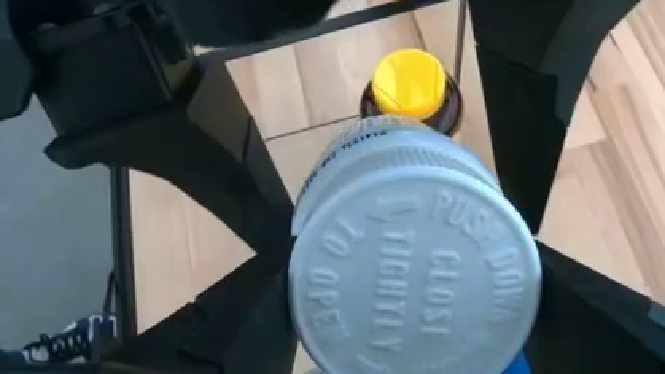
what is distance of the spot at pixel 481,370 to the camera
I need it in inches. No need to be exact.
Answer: 4 inches.
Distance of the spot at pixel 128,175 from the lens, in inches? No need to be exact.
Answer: 22 inches.
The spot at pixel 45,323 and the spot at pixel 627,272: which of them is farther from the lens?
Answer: The spot at pixel 45,323.
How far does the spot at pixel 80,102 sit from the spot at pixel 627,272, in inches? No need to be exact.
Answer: 18 inches.
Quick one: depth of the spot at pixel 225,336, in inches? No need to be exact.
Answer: 3 inches.
